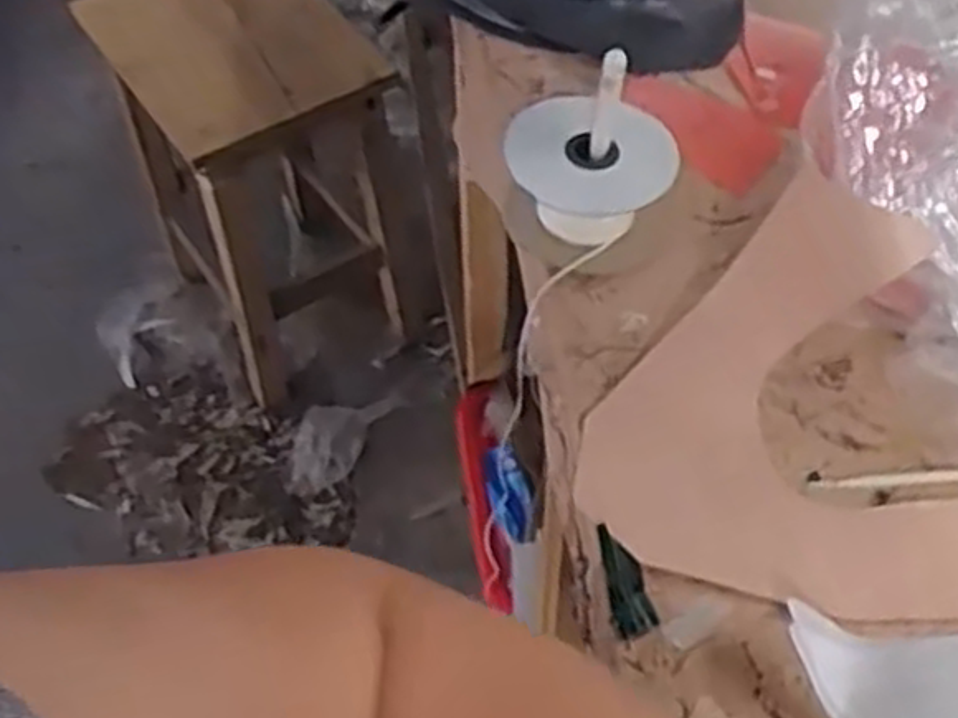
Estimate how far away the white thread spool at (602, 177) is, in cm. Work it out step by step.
Opposite edges: (610, 51), (610, 274)
True span: about 11.9 cm
Apparent span = 274 - 51 = 223 px
Focal length: about 1130 px
Distance = focal length * true span / apparent span = 1130 * 11.9 / 223 = 60.3 cm
